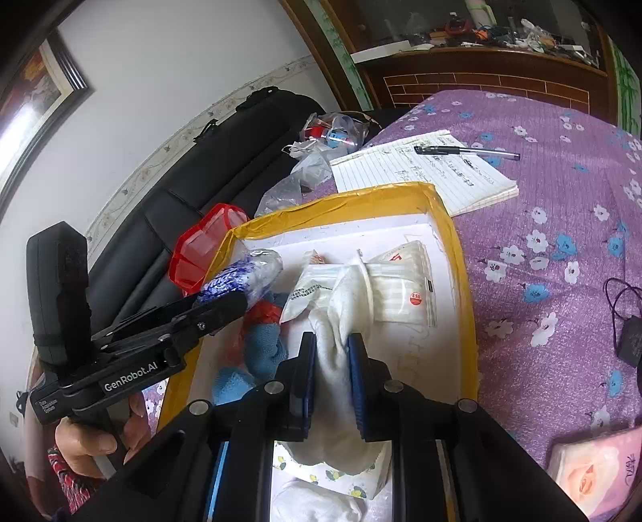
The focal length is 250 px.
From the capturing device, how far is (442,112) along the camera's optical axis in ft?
1.128

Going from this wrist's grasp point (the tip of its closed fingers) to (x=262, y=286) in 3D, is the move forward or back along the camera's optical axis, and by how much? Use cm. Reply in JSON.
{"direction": "forward", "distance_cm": 4.6}

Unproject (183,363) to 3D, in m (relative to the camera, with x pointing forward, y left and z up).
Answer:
(0.103, 0.072, -0.044)

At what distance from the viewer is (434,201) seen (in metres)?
0.172

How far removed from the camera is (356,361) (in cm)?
9.4

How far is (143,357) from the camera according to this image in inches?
3.49

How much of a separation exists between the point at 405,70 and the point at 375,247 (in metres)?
1.123

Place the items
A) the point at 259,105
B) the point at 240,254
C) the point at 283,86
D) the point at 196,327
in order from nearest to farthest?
the point at 196,327 < the point at 240,254 < the point at 259,105 < the point at 283,86

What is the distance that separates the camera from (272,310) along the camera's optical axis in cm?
19.2

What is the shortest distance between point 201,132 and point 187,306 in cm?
121.3

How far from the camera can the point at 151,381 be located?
0.090 meters

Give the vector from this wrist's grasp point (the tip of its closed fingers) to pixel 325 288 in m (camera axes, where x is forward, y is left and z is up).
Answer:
(0.041, 0.003, 0.028)

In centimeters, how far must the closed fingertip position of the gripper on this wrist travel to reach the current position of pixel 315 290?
5.3

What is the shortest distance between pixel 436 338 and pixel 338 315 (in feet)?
0.243

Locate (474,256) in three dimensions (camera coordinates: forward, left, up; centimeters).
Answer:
(17.7, -12.1, 1.7)

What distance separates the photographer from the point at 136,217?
0.793 meters

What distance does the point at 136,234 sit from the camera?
2.573 feet

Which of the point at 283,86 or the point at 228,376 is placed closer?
the point at 228,376

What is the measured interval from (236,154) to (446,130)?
95.1cm

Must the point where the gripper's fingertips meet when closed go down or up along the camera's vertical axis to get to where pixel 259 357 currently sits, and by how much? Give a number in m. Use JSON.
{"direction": "down", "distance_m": 0.024}

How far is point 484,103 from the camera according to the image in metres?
0.317

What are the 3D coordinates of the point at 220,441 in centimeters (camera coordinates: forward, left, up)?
(6.2, 3.5, -5.4)

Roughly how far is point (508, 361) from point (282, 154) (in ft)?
3.768

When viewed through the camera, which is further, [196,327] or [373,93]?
[373,93]

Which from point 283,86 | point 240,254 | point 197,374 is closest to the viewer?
point 197,374

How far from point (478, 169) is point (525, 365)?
218 millimetres

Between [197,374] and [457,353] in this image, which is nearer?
[457,353]
